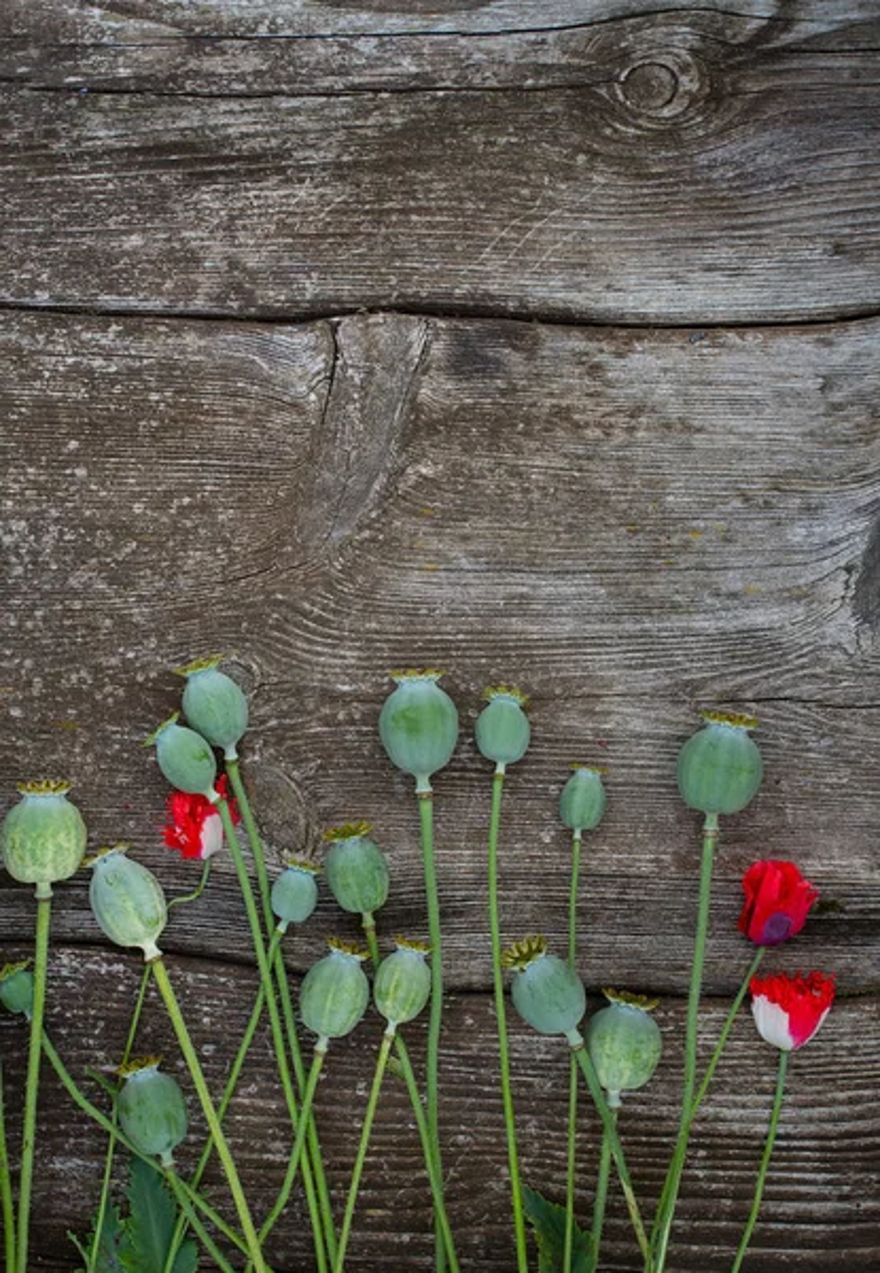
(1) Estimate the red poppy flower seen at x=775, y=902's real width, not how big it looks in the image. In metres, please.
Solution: The red poppy flower seen at x=775, y=902: about 0.036 metres.
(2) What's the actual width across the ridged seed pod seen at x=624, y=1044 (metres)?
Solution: Maybe 0.032 metres.
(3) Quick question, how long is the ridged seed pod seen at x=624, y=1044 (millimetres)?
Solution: Best guess, 46 millimetres.
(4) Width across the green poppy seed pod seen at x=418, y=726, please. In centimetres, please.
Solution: Probably around 3.2 centimetres.
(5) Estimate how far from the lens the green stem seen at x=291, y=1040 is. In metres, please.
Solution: Approximately 0.883 metres.
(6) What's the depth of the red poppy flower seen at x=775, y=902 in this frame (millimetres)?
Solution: Looks like 879 millimetres.
